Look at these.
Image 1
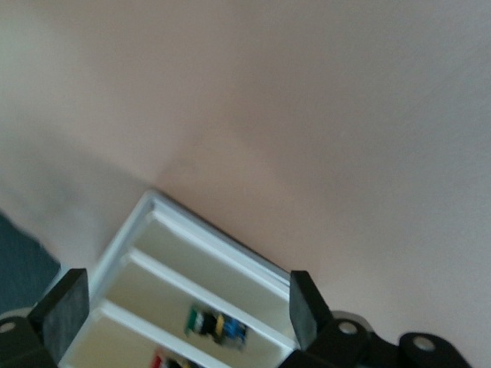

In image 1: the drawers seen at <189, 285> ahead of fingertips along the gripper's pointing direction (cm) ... 24.9
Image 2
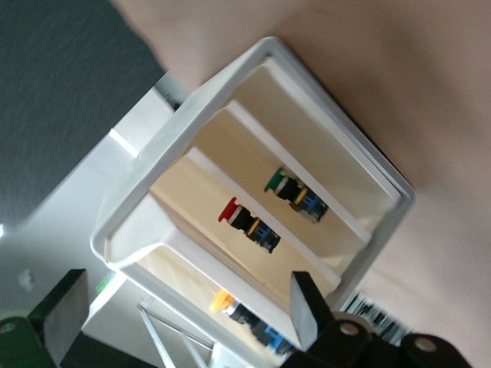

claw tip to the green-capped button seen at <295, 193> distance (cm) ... 28.4
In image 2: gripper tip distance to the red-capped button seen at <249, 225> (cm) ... 26.3
